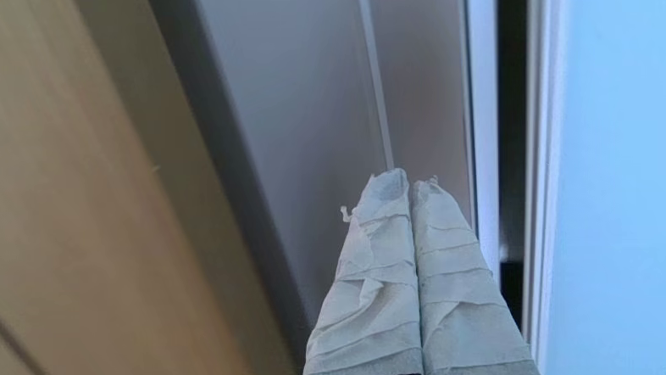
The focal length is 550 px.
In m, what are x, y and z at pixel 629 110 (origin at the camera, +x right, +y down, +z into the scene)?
(0.182, -0.047, 0.332)

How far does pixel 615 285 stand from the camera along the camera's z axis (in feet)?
1.342

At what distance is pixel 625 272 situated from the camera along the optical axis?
400 millimetres

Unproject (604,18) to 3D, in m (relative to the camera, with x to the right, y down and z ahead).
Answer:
(0.152, -0.094, 0.305)

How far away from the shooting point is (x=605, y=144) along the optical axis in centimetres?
34.8

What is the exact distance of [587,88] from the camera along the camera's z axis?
0.333 m

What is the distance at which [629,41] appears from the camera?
12.15 inches

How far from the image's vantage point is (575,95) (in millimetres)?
337

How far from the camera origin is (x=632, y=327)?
428 millimetres

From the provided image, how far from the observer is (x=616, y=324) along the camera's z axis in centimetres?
43.1

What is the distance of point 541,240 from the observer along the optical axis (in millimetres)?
402

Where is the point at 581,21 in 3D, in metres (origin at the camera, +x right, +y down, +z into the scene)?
(0.140, -0.093, 0.309)
